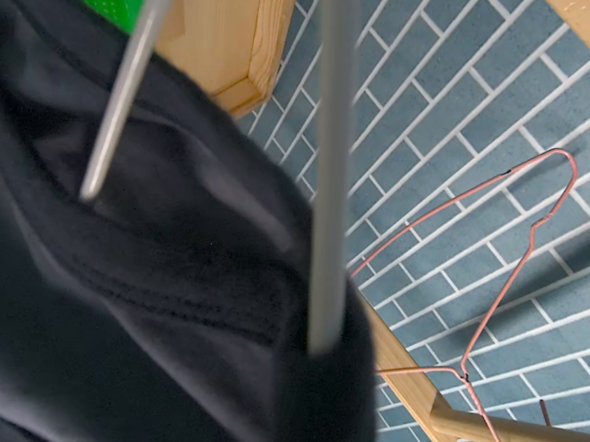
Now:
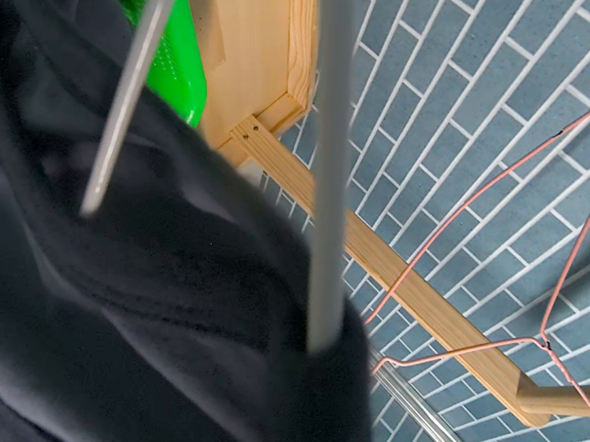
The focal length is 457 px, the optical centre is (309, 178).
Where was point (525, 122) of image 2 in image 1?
[475, 154]
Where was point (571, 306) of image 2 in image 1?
[492, 336]
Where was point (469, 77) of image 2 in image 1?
[430, 99]
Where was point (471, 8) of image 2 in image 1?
[442, 31]
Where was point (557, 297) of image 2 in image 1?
[482, 328]
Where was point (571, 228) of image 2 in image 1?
[503, 263]
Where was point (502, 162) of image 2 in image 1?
[448, 188]
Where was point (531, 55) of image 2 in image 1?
[491, 89]
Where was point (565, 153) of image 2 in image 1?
[509, 191]
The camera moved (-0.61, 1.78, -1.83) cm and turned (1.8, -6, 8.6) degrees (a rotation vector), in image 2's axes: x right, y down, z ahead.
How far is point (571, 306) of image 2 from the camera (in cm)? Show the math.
Match in image 1: (492, 336)
Lens distortion: small, but non-square pixels can throw off triangulation
Depth ≈ 61.4 cm
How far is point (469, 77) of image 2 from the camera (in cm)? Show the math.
Match in image 1: (430, 99)
Lens distortion: small, but non-square pixels can throw off triangulation
Depth ≈ 56.0 cm
